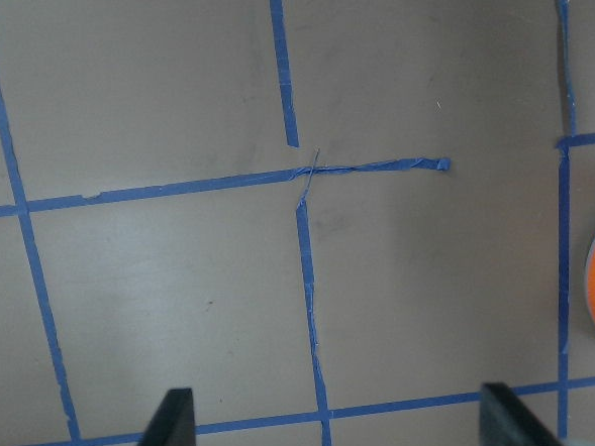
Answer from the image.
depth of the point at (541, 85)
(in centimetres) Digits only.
40.0
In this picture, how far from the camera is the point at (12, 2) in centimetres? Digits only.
38.1
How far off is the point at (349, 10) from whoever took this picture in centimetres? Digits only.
38.6
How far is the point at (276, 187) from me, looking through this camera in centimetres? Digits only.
41.6
